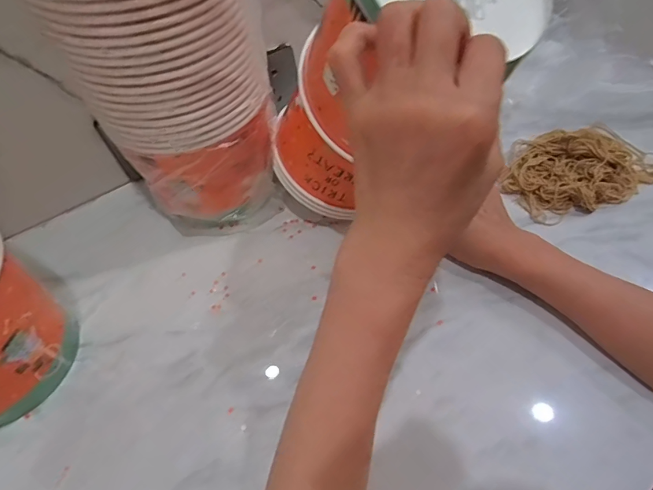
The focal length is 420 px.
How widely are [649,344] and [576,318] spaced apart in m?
0.061

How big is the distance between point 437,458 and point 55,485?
0.317 m

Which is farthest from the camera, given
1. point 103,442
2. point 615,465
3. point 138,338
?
point 138,338

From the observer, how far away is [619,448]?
1.107 feet

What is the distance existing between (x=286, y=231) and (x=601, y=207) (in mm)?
371

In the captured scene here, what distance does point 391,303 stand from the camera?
229 mm

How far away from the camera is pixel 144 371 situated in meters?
0.416

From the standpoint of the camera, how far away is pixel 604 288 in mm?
372

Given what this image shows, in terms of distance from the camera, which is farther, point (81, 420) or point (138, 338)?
point (138, 338)

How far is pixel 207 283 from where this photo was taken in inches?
18.42

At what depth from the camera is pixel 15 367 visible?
0.367 metres

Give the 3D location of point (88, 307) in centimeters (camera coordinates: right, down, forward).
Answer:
(-24.6, 6.5, 46.3)

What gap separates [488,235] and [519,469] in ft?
0.686

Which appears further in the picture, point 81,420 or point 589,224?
point 589,224

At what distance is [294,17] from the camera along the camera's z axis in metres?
0.537

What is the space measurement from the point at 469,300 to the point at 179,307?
30.2 cm

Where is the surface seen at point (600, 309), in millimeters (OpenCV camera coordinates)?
(255, 60, 370)

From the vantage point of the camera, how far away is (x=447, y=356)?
400 millimetres

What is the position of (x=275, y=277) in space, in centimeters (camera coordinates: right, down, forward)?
(-5.5, 3.5, 46.8)

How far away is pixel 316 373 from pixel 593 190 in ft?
1.304

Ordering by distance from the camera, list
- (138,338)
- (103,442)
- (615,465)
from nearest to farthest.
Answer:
(615,465), (103,442), (138,338)

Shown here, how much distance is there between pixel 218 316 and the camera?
17.47 inches
